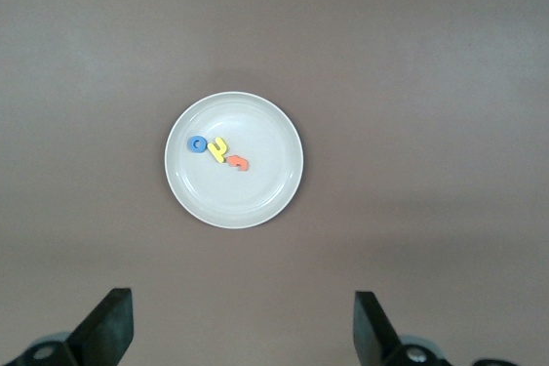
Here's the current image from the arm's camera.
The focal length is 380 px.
the plate at [228, 196] width (real):
19.8 cm.
range to the plate at [228, 196]:
56.8 cm.
